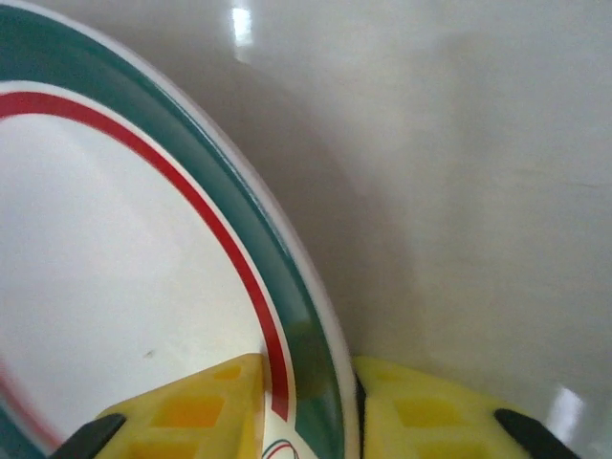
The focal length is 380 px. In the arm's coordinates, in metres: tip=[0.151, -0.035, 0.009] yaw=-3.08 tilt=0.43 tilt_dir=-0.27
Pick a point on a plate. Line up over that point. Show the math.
Plate: pixel (154, 265)
Where the gripper would land: (307, 372)
Offset right in the image ≈ -0.047 m
Offset up in the image ≈ 0.021 m
Image right, in the arm's axes = (cos(yaw), sin(yaw)) = (cos(-3.08), sin(-3.08)) = (-0.998, -0.062)
Image up, in the arm's axes = (-sin(yaw), cos(yaw)) = (0.062, -0.998)
Move = offset right × image right + offset up × image up = -0.047 × (-0.998, -0.062) + 0.021 × (0.062, -0.998) = (0.048, -0.018) m
Goal = tip + move = (0.151, -0.035) + (0.048, -0.018) = (0.199, -0.053) m
Length of the move = √(0.048² + (-0.018)²) = 0.051 m
Lined up before moving (within 0.02 m)? 0.051 ≥ 0.02, so no
